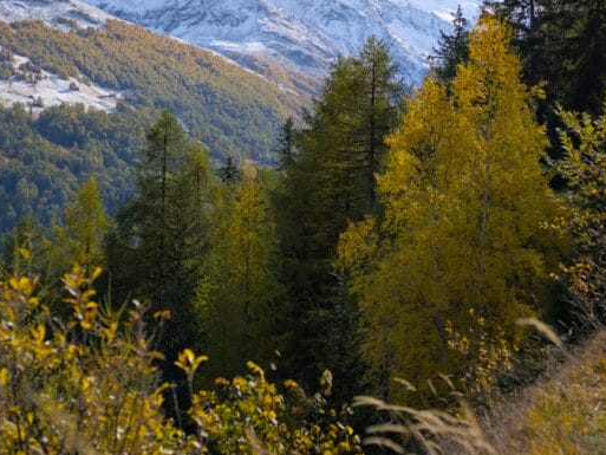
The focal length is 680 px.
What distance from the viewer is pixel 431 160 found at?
61.6 ft

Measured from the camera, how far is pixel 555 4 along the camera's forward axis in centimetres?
3104

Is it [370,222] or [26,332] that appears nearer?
[26,332]

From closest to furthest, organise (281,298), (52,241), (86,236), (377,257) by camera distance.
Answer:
1. (377,257)
2. (281,298)
3. (86,236)
4. (52,241)

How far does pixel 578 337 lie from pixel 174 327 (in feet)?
66.9

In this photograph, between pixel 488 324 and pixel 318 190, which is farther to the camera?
pixel 318 190

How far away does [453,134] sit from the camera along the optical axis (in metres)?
18.3

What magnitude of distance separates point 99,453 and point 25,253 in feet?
5.05

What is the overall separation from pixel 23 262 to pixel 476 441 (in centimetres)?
496

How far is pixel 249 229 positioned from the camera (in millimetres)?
29589

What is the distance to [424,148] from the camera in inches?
758

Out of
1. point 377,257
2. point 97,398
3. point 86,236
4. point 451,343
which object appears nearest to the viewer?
point 97,398

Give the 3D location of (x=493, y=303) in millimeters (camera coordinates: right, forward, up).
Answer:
(5024, 17651, -1981)

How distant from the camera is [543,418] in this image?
25.0 ft

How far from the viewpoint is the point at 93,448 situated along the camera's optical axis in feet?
15.9

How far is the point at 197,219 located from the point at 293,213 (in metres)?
5.07

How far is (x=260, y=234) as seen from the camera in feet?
99.2

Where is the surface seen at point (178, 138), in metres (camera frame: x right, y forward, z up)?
(-6.00, 33.50, 4.36)

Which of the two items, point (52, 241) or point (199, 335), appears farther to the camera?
point (52, 241)

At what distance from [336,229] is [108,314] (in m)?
23.7

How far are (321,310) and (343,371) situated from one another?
3.30 m

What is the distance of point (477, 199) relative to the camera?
58.7ft

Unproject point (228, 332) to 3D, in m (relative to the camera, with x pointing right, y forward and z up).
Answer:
(-3.16, 29.93, -4.51)
